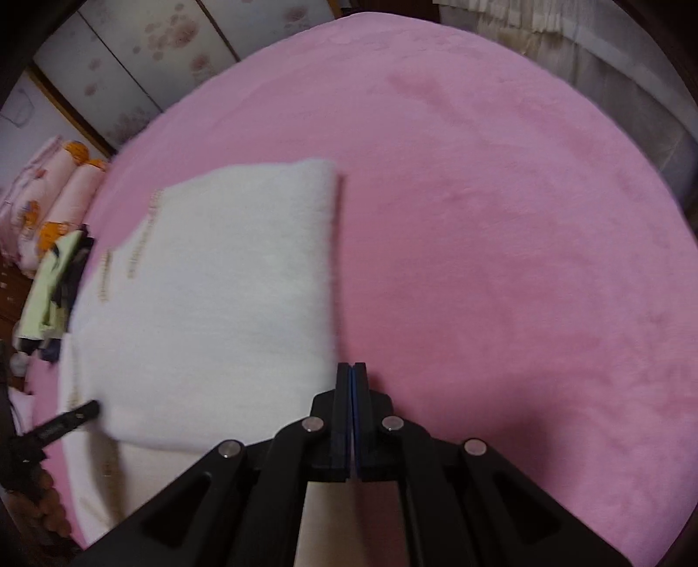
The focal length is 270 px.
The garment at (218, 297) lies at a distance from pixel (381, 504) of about 15.4 centimeters.
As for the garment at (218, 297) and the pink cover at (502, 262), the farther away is the garment.
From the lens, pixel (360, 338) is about 13.0 centimeters away.
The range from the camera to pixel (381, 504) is 9.6 centimeters.
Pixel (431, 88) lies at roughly 20.2 centimeters from the camera.
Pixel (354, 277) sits 14.4 centimeters from the camera.
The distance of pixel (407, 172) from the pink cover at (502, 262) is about 8.8 centimeters.
